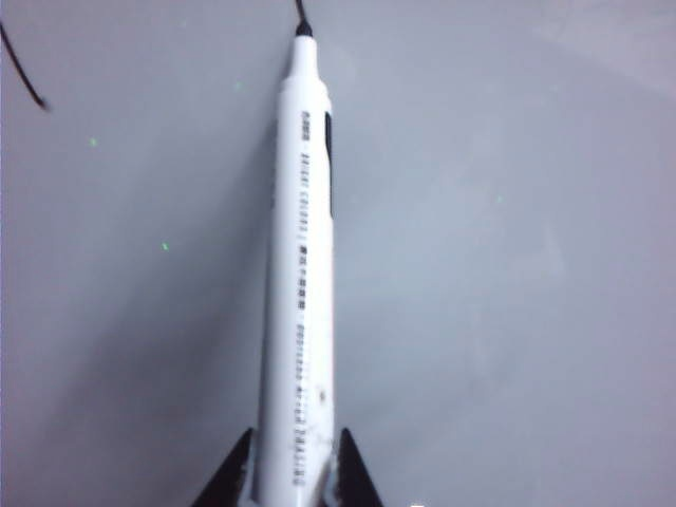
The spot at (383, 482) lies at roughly 232 millimeters from the camera.
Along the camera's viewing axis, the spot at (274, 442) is 83 millimeters out.
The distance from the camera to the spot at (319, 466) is 82 millimeters.
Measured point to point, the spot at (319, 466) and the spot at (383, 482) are 169 millimeters apart.
